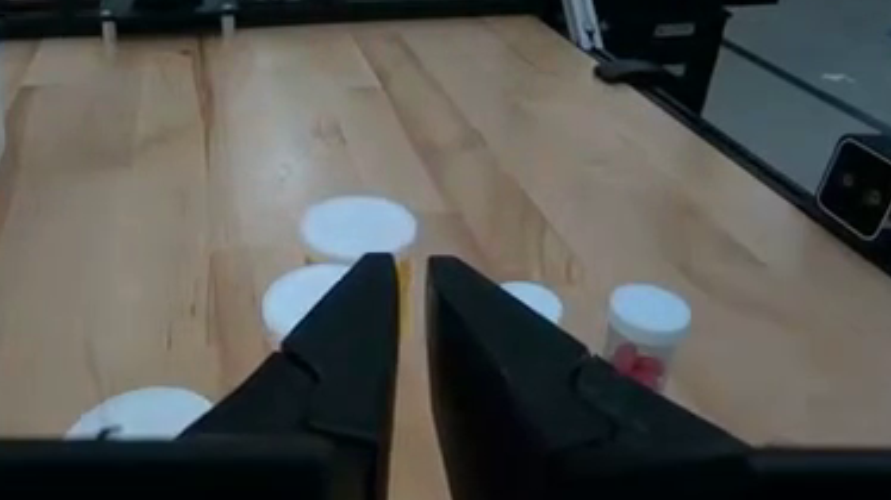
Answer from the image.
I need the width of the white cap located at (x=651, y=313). About 28 mm.
